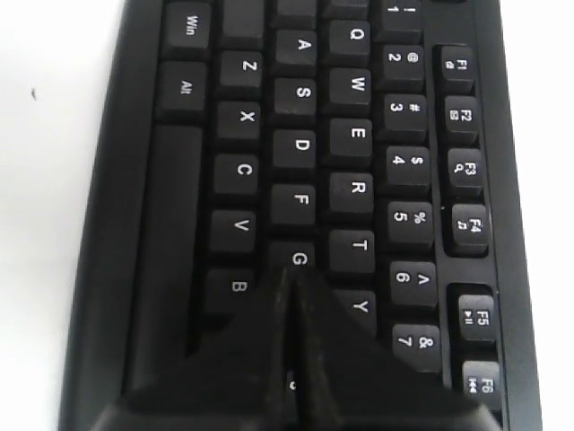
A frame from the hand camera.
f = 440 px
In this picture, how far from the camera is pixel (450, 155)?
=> roughly 147 mm
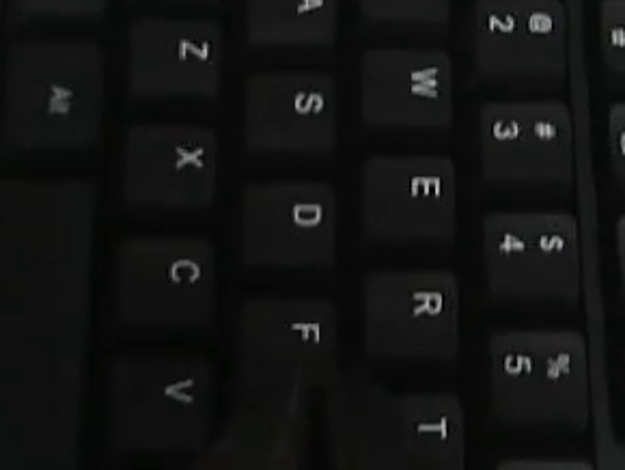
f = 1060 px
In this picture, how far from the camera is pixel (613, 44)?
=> roughly 174 mm
